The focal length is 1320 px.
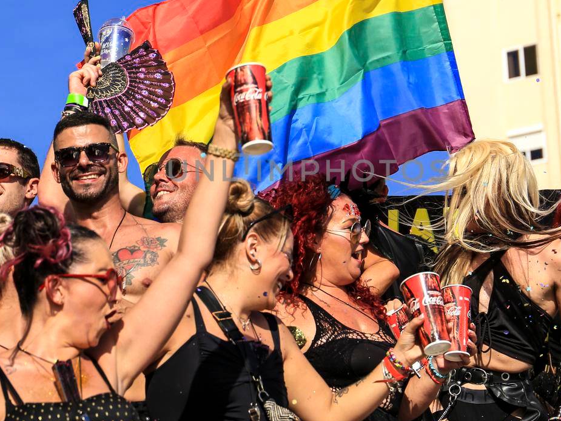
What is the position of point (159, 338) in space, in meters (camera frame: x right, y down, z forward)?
(-0.43, 0.45, 4.65)

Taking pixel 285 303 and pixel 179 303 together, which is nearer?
pixel 179 303

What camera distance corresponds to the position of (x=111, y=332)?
15.2 ft

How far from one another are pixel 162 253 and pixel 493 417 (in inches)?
74.9

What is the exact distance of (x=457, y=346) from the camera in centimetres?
520

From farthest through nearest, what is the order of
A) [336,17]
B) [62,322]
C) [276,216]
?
[336,17]
[276,216]
[62,322]

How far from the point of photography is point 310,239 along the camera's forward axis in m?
6.48

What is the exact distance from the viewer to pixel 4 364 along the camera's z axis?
14.0 ft

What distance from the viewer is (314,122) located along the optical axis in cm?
856

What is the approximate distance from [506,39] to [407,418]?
3257cm

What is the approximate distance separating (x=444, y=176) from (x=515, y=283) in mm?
742

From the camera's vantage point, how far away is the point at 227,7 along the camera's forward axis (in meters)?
9.59

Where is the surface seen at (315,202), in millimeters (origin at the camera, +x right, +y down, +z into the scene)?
(171, -38, 6508)

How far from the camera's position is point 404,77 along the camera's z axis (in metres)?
8.67

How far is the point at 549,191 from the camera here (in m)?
8.80

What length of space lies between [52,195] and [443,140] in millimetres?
2662

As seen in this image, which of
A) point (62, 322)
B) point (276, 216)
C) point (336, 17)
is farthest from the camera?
point (336, 17)

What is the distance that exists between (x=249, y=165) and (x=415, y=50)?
1.53 meters

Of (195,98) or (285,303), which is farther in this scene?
(195,98)

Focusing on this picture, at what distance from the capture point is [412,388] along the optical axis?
19.4 feet

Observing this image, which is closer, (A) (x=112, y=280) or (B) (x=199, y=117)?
(A) (x=112, y=280)

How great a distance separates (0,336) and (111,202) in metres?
1.50

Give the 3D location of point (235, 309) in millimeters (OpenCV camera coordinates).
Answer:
(-178, 394, 5258)
